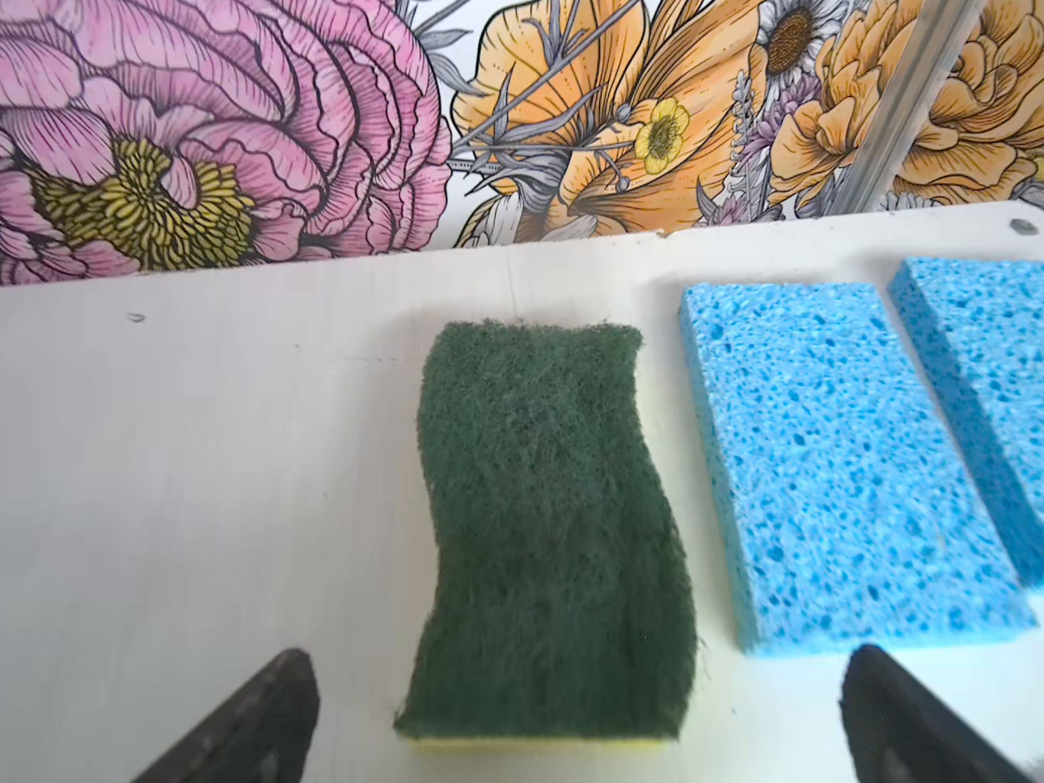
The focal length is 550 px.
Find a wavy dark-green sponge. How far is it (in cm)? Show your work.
Position in the image: (548, 533)
Edges: (544, 739), (555, 327)
Apparent size = sqrt((555 - 544)^2 + (739 - 327)^2) = 412 px
Physical size: about 10.5 cm
Distance from the camera = focal length * physical size / apparent size = 550 * 10.5 / 412 = 14.0 cm
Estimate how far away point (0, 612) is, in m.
0.14
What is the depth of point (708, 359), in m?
0.18
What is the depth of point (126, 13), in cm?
25.8
